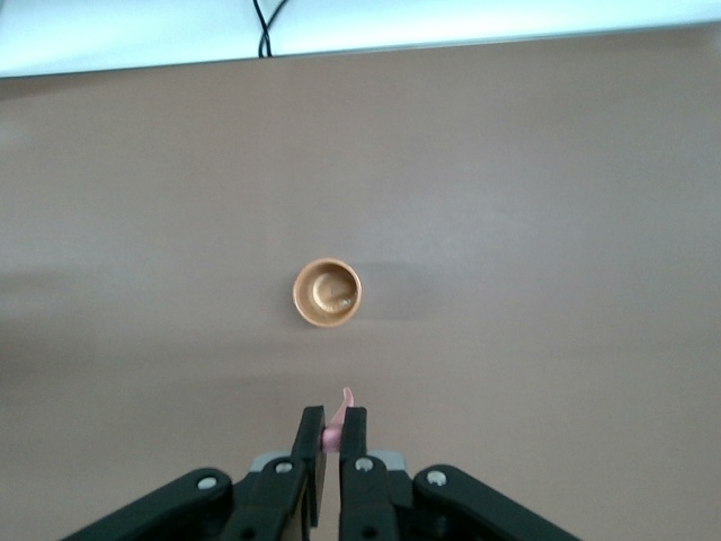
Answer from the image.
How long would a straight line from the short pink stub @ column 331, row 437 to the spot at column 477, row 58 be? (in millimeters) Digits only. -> 638
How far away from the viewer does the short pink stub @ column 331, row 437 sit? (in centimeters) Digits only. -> 14.7
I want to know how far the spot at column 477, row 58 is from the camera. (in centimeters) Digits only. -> 63.5
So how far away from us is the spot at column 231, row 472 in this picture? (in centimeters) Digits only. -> 64.4
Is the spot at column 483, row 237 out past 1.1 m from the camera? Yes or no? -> No.
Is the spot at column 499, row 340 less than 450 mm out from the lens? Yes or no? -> No.
